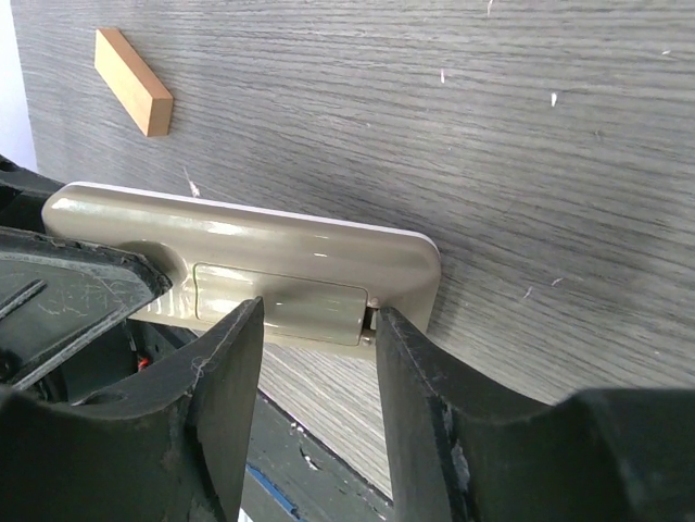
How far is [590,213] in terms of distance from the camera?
0.414ft

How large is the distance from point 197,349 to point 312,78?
12.4 cm

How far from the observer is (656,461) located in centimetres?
3.2

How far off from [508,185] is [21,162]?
1.890ft

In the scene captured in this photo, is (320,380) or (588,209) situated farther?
(320,380)

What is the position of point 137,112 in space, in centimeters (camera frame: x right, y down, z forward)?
(-12.0, -8.5, 26.2)

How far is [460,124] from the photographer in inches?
5.71

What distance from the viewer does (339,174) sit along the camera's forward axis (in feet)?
0.60

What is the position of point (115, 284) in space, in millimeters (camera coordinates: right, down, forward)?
(-72, 7, 142)

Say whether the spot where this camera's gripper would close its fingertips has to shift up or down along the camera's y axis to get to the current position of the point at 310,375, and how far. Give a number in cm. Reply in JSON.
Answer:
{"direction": "down", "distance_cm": 3.9}

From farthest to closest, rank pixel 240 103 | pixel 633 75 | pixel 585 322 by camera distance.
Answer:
1. pixel 240 103
2. pixel 585 322
3. pixel 633 75

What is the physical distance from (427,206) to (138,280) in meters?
0.10

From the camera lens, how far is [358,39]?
0.16m

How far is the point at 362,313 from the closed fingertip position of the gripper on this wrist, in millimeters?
14

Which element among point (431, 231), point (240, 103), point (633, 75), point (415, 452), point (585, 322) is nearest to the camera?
point (415, 452)

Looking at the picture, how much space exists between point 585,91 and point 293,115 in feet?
0.37

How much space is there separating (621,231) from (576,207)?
0.041 feet

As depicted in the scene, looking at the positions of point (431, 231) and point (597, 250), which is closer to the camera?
point (597, 250)

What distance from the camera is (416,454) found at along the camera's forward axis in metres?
0.08

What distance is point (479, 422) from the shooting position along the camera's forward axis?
0.167 feet

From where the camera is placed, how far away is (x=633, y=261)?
0.12 meters

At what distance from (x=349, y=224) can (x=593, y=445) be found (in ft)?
0.39

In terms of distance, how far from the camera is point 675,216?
0.11 metres

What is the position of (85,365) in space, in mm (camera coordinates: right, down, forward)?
(-181, 72, 314)

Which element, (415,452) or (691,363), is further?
(691,363)

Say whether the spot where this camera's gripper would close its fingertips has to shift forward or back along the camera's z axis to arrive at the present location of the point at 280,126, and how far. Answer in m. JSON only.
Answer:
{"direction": "forward", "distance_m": 0.053}

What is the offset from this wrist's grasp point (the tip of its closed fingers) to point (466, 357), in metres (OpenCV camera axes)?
(0.051, 0.016, 0.015)
